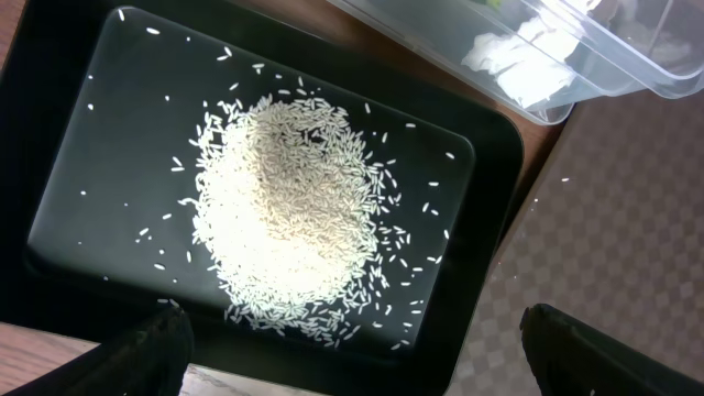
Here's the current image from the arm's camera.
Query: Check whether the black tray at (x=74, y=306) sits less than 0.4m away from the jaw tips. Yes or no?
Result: Yes
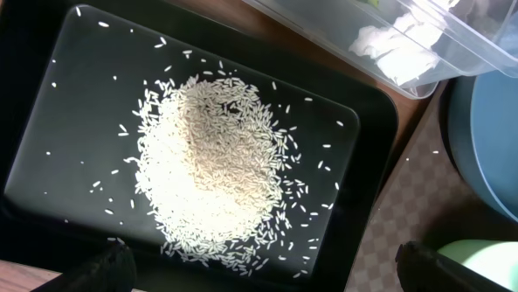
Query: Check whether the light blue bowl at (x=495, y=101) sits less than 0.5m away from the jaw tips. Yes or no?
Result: Yes
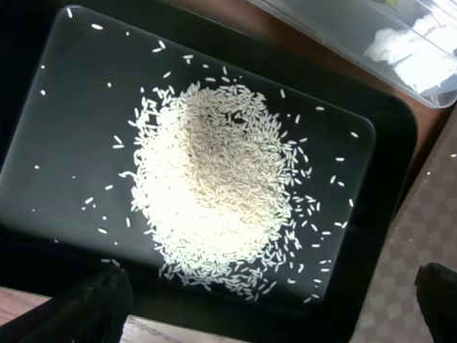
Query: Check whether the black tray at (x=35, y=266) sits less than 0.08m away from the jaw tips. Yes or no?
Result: No
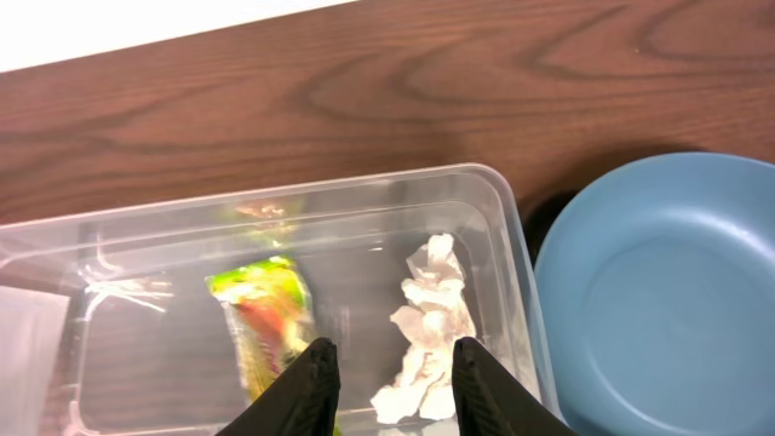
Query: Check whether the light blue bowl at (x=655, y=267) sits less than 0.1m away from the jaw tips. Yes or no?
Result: No
